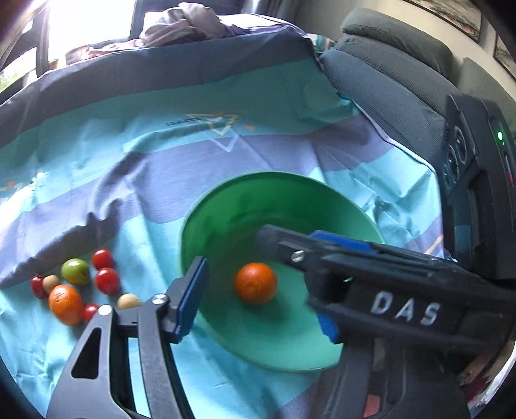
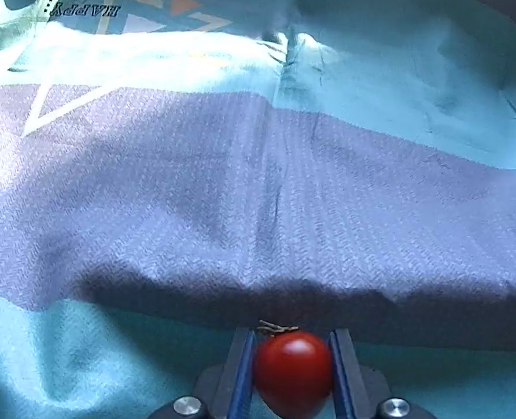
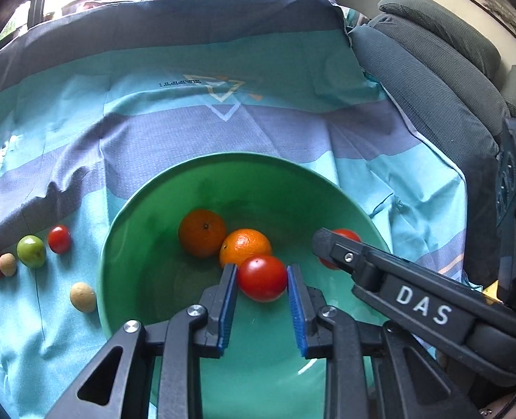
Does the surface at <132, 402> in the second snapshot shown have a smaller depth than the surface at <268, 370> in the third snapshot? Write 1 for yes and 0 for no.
1

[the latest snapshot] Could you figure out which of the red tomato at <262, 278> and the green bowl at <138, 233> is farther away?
the green bowl

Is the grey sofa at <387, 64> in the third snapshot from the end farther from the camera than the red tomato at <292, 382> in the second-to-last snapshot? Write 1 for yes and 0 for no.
1

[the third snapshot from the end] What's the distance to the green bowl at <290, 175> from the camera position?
0.220 m

